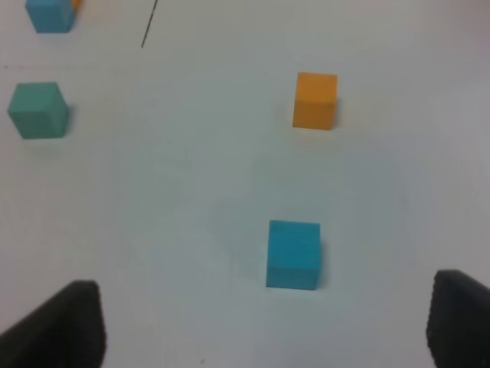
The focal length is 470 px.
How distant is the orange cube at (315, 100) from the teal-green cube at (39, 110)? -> About 270 millimeters.
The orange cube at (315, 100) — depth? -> About 462 millimeters.
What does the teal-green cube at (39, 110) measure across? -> About 61 millimeters.
